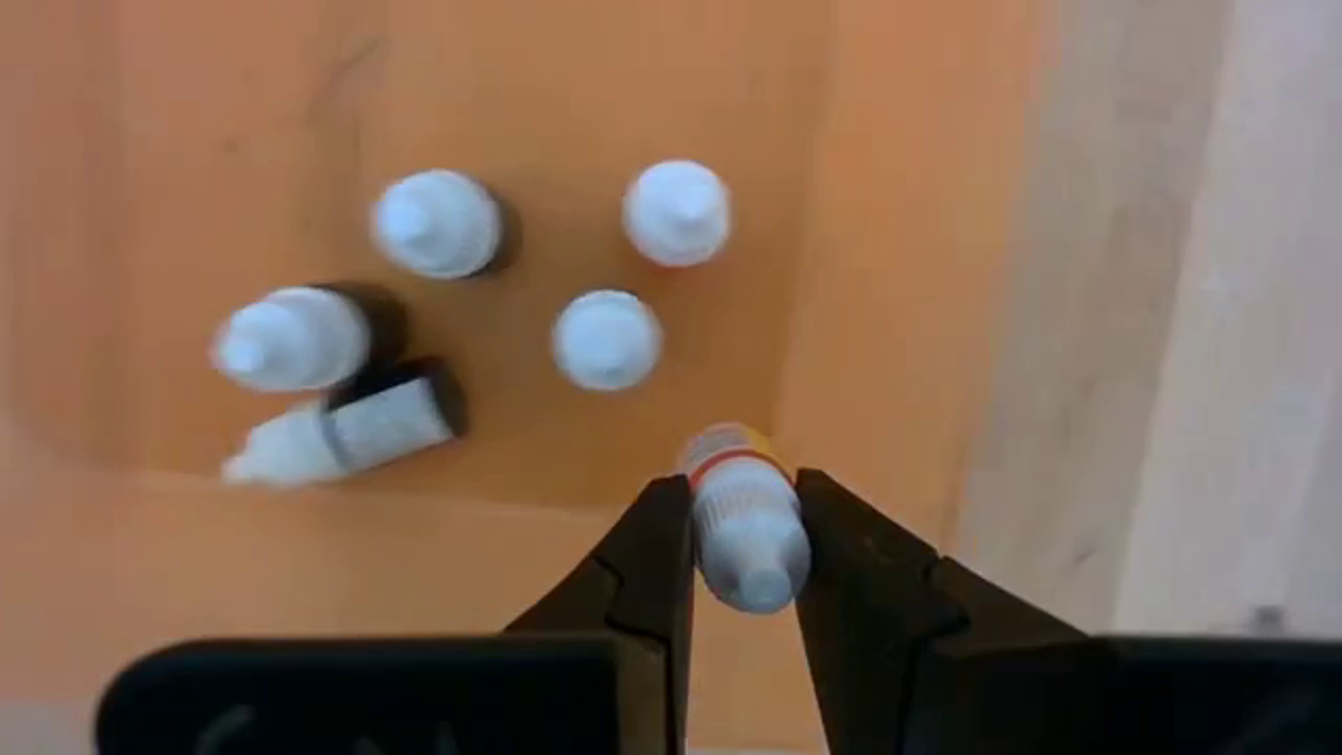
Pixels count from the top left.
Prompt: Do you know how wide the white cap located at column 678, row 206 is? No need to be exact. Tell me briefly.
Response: Somewhere near 2 centimeters.

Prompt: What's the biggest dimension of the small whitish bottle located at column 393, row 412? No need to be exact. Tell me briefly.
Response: About 6 centimeters.

